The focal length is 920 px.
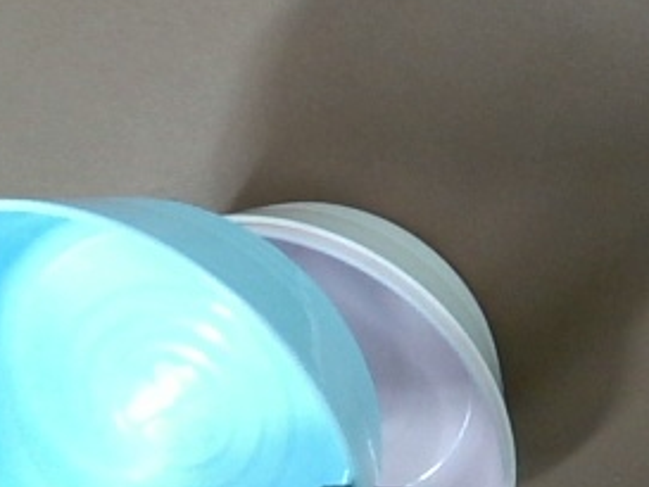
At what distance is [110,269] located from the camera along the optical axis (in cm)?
20.6

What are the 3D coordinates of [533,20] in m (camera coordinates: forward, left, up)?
(0.209, -0.049, 0.052)

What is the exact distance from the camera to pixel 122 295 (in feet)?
0.681

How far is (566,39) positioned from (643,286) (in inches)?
2.50

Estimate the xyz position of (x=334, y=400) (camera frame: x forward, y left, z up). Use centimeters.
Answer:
(16.1, -0.2, -2.7)

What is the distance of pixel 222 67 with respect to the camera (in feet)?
0.784

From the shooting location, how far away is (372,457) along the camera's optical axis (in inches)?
6.73

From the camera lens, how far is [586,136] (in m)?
0.213

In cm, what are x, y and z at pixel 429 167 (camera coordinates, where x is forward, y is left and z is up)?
(22.9, -2.7, 1.9)

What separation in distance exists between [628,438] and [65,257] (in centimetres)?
14.5

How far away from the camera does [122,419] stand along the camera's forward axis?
0.217 meters

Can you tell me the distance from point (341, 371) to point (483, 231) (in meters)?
0.071

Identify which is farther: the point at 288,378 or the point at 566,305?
the point at 566,305

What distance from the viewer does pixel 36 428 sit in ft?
0.726

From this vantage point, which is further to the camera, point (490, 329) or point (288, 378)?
point (490, 329)

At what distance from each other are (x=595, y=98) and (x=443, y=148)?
3.9 cm

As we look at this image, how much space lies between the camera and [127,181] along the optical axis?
25.4cm

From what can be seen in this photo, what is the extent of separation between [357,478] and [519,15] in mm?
115

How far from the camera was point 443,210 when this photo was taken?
23.1cm

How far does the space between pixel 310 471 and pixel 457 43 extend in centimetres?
10.5
